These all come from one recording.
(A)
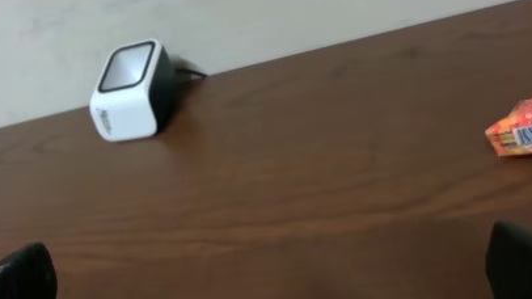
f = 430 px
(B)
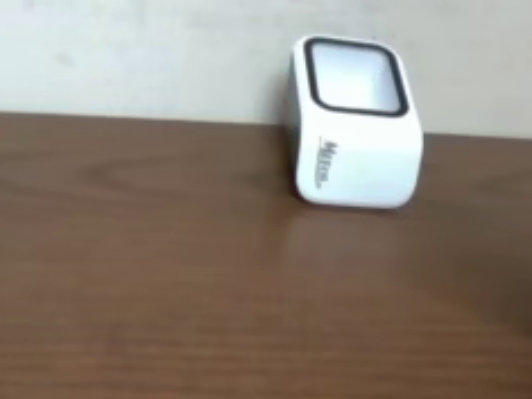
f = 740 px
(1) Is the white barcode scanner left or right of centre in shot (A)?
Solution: Left
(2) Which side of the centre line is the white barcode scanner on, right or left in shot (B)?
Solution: Right
